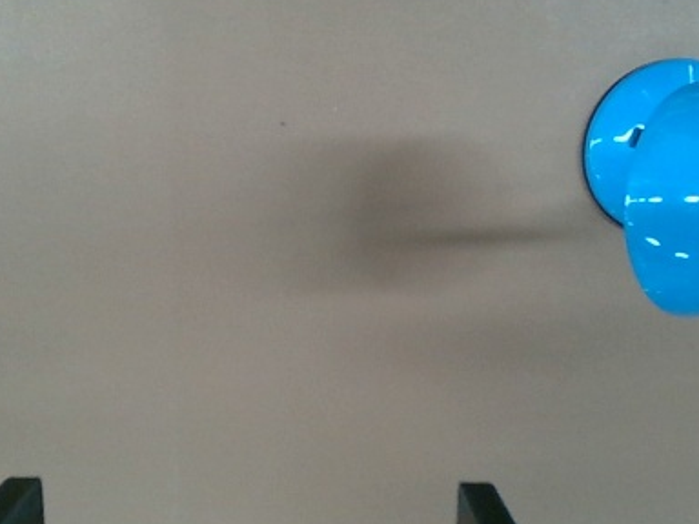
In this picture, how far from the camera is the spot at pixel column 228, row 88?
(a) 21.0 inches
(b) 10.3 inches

a

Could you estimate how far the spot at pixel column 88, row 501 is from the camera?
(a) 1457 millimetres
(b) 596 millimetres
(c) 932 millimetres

b

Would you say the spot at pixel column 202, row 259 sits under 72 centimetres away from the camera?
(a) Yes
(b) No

a

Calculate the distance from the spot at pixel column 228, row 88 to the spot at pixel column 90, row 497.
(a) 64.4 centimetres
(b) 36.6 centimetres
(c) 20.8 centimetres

b

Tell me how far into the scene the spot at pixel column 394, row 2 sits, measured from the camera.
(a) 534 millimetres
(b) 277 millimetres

a

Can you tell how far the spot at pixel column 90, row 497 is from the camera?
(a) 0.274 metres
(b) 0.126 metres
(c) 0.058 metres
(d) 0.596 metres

d

